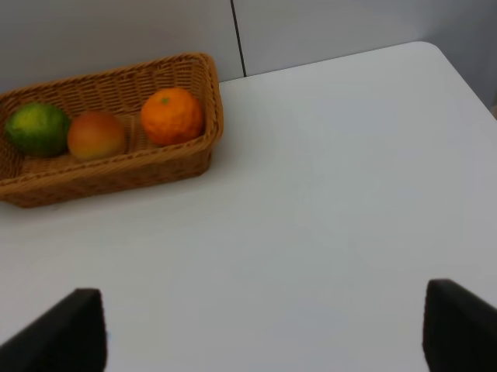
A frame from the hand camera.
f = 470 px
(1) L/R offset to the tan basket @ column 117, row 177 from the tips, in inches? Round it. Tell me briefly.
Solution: 6 in left.
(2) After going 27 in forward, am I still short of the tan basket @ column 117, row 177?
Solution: No.
